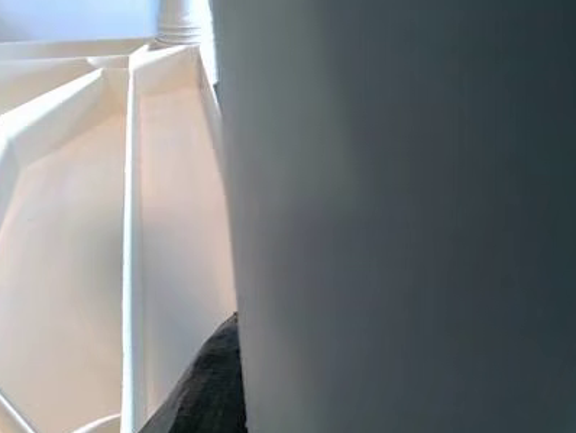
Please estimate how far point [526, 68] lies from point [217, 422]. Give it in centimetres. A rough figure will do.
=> The distance of point [526, 68] from point [217, 422] is about 5 centimetres.
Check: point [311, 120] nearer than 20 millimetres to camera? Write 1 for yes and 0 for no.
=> 0
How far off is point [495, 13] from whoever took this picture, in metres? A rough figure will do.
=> The distance from the camera to point [495, 13] is 0.04 metres.
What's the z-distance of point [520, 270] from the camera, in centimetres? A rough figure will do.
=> Point [520, 270] has a depth from the camera of 5 centimetres.
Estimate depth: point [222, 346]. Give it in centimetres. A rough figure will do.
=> The estimated depth of point [222, 346] from the camera is 7 centimetres.
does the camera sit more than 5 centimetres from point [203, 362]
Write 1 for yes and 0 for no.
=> 1
